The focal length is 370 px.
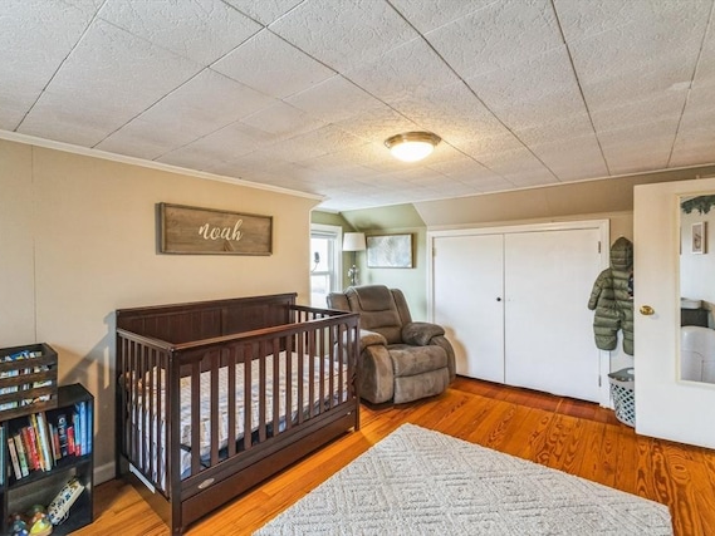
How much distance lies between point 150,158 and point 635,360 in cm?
367

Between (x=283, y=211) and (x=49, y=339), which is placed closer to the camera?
(x=49, y=339)

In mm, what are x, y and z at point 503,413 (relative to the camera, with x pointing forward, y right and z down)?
(3190, 1237, 1242)

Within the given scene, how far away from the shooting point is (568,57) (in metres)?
1.23

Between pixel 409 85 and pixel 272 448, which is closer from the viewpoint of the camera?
pixel 409 85

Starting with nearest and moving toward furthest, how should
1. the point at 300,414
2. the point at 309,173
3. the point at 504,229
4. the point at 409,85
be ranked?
the point at 409,85 < the point at 300,414 < the point at 309,173 < the point at 504,229

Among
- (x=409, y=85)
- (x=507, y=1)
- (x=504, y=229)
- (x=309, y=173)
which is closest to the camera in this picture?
(x=507, y=1)

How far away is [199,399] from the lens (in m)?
1.74

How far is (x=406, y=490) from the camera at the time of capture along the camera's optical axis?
2.06 m

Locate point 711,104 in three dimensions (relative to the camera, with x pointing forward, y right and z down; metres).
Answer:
(1.64, 1.51, -0.70)

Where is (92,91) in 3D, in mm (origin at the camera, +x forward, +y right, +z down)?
(1378, -1025, -684)

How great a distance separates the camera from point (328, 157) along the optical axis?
2.34m

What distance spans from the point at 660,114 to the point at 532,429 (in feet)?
7.40

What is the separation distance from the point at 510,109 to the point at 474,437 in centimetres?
222

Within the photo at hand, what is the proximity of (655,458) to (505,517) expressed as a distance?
4.39ft

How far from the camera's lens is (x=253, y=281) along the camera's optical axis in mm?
3068

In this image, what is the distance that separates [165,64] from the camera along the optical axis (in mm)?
1210

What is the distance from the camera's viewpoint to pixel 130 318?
2.25m

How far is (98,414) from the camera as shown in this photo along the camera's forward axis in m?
2.15

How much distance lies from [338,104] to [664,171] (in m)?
2.70

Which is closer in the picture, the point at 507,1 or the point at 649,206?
the point at 507,1

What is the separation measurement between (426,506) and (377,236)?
3.36 m

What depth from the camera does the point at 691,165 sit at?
268 centimetres
